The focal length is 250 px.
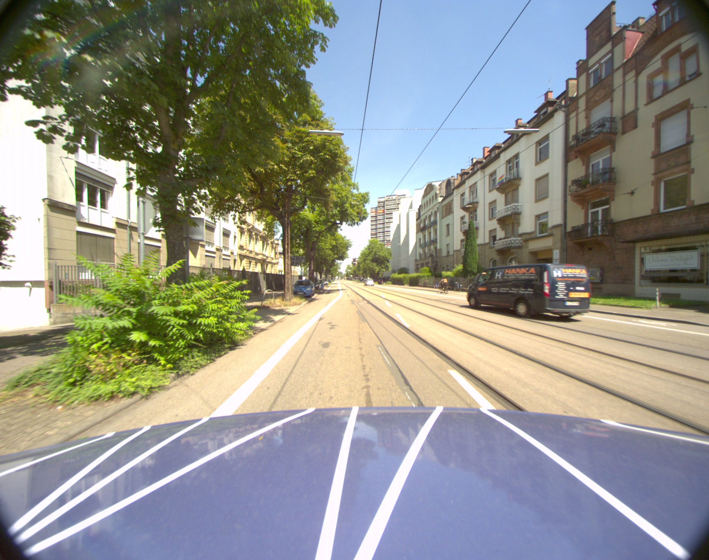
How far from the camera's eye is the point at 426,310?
10233 millimetres

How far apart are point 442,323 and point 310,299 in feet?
44.8

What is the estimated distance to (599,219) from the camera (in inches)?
716

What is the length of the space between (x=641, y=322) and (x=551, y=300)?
9.67ft

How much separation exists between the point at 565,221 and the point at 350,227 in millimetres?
20849

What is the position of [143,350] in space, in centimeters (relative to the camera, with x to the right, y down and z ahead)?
(-325, 103, 381)

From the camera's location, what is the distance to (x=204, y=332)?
172 inches

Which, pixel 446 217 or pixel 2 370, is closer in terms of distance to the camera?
pixel 2 370

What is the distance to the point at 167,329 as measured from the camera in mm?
4210

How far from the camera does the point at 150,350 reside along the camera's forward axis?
13.1 feet

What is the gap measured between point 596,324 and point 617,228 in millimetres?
14799

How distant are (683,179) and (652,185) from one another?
2.89m

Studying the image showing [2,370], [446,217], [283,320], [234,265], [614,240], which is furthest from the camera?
[446,217]

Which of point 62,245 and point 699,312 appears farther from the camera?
point 62,245

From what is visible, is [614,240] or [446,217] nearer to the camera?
[614,240]

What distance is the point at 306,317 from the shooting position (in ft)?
35.0

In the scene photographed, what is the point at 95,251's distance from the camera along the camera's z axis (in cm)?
1338

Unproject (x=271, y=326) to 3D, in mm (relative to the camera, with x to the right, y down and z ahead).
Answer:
(-3113, 1588, 9157)

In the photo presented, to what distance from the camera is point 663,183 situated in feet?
48.2

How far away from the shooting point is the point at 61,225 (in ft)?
38.4

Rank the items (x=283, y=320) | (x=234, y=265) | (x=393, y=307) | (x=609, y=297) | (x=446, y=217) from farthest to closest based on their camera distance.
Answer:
1. (x=446, y=217)
2. (x=234, y=265)
3. (x=393, y=307)
4. (x=283, y=320)
5. (x=609, y=297)

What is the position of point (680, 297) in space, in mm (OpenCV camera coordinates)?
(15184, 697, 11641)

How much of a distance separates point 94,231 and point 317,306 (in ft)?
41.0
